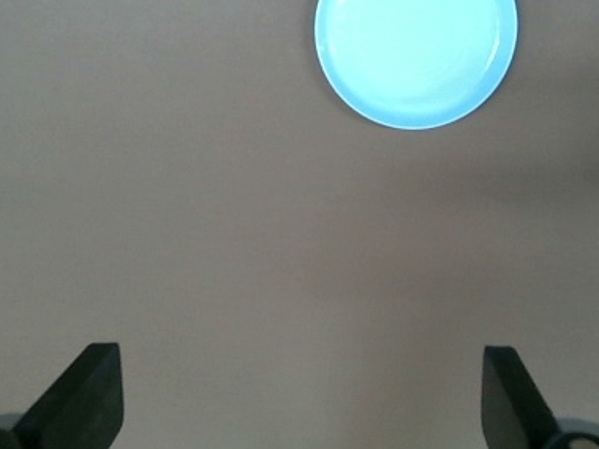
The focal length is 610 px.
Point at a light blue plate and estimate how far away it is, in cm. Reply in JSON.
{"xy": [418, 8], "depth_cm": 57.3}
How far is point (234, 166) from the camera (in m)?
0.622
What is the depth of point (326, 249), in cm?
63.6
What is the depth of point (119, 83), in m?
0.609
